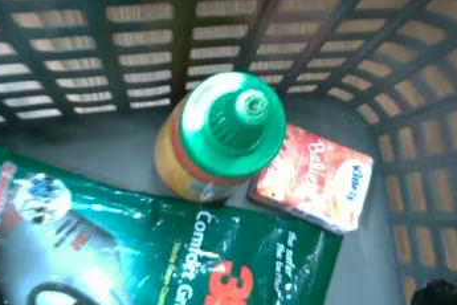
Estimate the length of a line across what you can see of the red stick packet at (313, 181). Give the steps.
True size ≈ 5.5 cm
Edge pixels: (300, 217), (329, 141)
Size in the image = √((329 - 300)² + (217 - 141)²) = 81 px
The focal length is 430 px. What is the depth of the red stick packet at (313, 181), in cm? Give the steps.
Depth = focal length × true size / size in the image = 430 × 5.5 / 81 = 29.2 cm
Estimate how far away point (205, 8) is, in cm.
17.7
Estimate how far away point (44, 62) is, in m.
0.209
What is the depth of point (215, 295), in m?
0.277
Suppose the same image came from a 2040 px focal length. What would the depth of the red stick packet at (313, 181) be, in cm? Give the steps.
Depth = focal length × true size / size in the image = 2040 × 5.5 / 81 = 138.5 cm
